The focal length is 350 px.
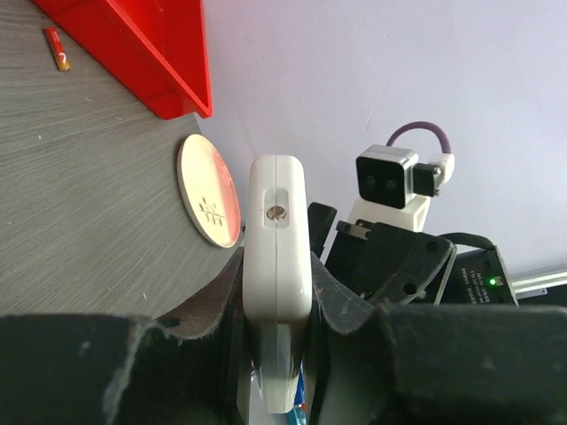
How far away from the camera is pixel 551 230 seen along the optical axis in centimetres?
72.4

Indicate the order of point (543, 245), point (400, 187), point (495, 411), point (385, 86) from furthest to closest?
point (543, 245)
point (385, 86)
point (400, 187)
point (495, 411)

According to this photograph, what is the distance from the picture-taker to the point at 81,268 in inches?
12.70

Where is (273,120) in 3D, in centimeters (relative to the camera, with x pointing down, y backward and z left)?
(-19.1, -71.0, 2.2)

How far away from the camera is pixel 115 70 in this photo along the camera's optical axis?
0.439m

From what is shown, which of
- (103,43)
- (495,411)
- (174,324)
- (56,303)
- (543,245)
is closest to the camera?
(495,411)

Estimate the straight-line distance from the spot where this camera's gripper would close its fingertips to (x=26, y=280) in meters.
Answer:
0.235

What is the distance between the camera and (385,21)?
617mm

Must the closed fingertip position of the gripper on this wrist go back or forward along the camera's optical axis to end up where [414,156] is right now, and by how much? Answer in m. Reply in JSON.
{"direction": "forward", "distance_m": 0.108}

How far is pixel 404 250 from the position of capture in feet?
0.783

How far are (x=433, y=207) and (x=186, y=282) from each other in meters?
0.531

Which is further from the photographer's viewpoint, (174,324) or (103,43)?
(103,43)

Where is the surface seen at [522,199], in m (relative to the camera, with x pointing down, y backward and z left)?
(-0.030, -0.706, -0.489)

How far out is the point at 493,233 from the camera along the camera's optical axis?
0.741 meters

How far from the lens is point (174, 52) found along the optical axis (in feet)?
1.985

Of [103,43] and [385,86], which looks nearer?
[103,43]

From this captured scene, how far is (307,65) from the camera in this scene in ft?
2.173

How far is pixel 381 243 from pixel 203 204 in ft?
1.293

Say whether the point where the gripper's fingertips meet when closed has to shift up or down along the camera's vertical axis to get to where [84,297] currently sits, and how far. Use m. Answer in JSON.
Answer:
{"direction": "down", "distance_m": 0.059}

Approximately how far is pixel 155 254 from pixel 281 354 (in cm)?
37.7

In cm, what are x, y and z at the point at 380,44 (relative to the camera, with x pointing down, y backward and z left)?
(-31.1, -63.3, -17.7)

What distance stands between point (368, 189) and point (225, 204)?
1.415 ft

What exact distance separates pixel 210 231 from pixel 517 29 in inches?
24.83

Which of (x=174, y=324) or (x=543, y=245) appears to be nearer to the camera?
(x=174, y=324)

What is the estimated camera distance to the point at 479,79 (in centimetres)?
63.1

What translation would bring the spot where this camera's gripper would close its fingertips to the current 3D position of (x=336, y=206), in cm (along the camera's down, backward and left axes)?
(-3.5, -61.2, -11.7)

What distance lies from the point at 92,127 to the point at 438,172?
1.186 feet
